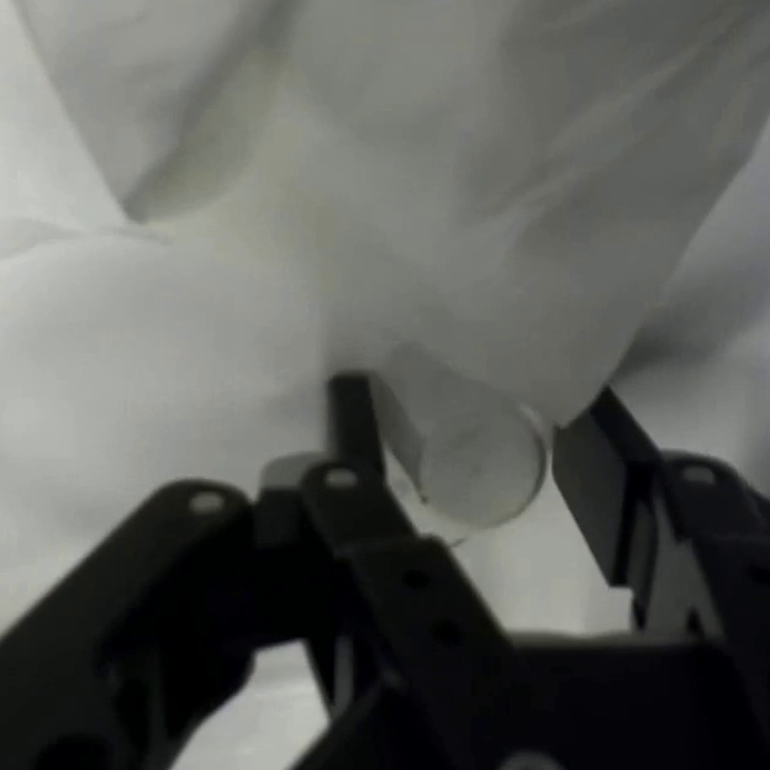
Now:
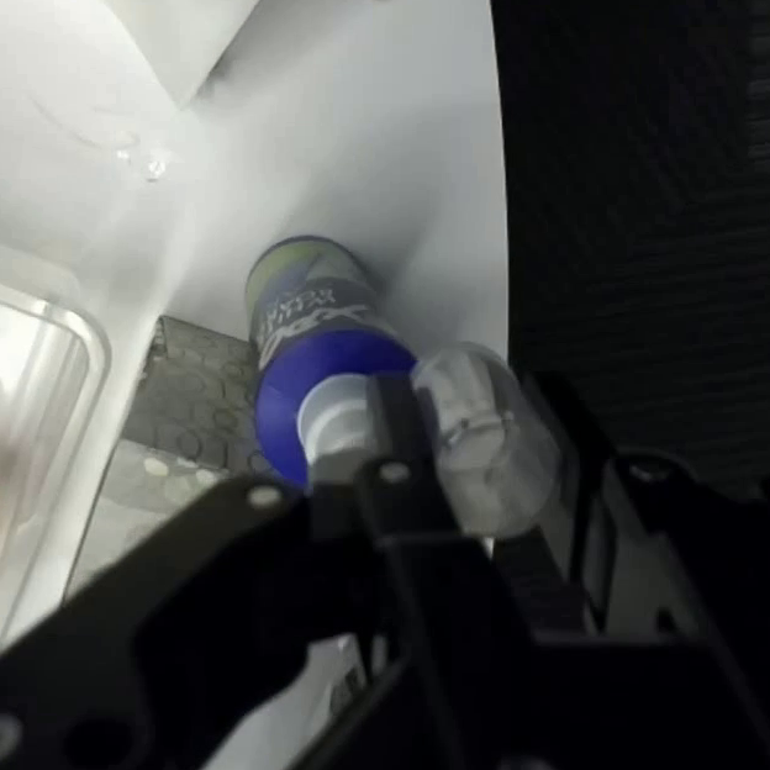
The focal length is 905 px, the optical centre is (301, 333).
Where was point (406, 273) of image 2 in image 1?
out of view
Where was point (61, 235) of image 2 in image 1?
hidden
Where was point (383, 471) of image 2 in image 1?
on the gripper
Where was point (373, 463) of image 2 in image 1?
on the gripper
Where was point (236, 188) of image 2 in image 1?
hidden
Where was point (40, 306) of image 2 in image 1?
out of view
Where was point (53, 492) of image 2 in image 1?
out of view
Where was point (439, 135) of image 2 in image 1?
out of view
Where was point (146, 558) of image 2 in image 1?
on the gripper
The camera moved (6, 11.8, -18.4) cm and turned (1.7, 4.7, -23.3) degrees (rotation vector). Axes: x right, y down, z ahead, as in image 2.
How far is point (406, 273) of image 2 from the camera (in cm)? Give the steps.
In image 1: out of view, so can't triangulate
Estimated depth ≈ 39.1 cm
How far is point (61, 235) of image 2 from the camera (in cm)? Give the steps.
In image 1: hidden, so can't triangulate
Estimated depth ≈ 37.1 cm
